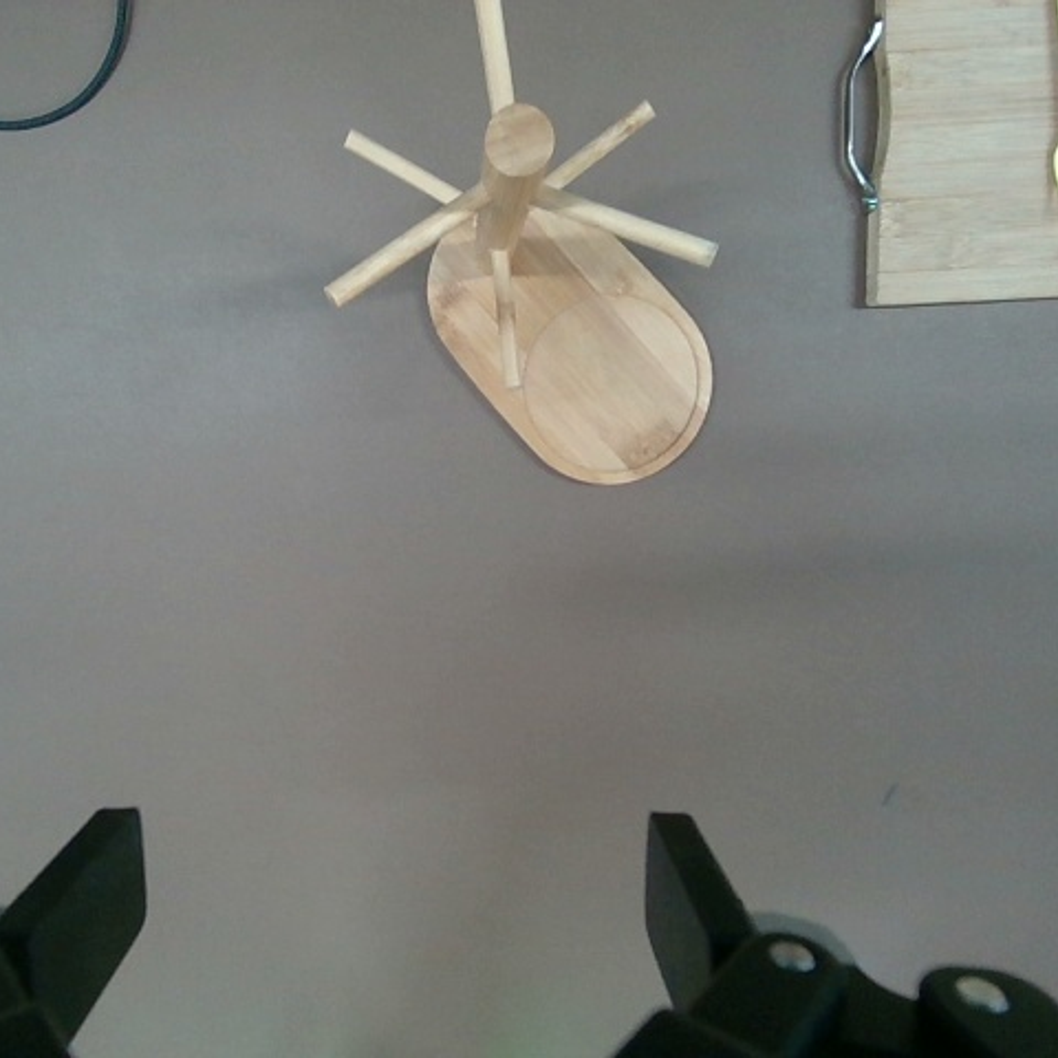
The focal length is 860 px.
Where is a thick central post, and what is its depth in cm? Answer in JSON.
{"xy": [521, 133], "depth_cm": 29.2}
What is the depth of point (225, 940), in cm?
67.1
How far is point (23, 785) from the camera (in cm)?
65.0
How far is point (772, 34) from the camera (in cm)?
55.0
